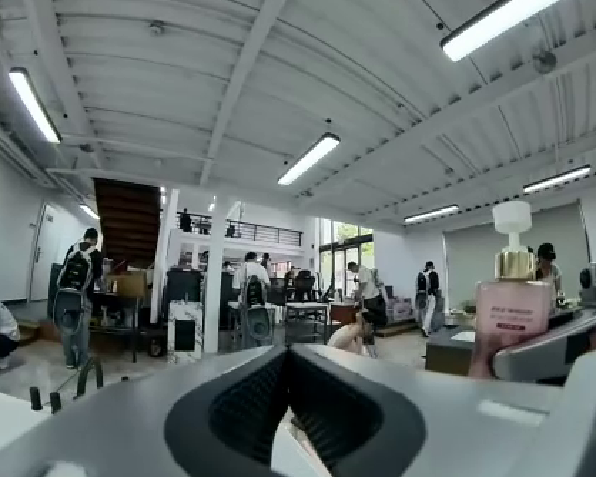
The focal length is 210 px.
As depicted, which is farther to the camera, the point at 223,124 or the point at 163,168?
the point at 163,168

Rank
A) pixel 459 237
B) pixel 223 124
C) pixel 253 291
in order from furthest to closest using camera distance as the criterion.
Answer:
pixel 459 237 > pixel 253 291 > pixel 223 124

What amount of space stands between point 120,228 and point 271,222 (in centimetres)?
361.3

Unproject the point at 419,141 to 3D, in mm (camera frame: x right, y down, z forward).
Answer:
(1376, -1095, 2136)

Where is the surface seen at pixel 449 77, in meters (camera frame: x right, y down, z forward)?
(1.387, -1.467, 1.457)

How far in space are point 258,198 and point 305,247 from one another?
2.26 metres

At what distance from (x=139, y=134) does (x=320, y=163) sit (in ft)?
8.25

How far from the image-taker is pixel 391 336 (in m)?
4.49

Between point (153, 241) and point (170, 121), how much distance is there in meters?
3.05

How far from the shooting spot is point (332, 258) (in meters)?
5.62

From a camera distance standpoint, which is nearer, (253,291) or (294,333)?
(253,291)

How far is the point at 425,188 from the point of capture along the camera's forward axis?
12.183 feet

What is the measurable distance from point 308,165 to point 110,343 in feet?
12.79

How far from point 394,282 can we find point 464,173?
370.0 centimetres

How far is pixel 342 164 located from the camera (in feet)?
10.12

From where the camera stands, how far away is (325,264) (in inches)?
222.18

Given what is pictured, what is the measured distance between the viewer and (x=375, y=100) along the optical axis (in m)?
1.87

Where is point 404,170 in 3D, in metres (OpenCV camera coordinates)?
(1.692, -1.092, 3.160)

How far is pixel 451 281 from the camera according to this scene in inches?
203.00

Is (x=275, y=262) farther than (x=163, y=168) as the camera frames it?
Yes

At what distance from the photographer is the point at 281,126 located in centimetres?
231.4

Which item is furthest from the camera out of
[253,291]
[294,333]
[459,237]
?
[459,237]

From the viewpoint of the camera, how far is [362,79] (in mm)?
1635
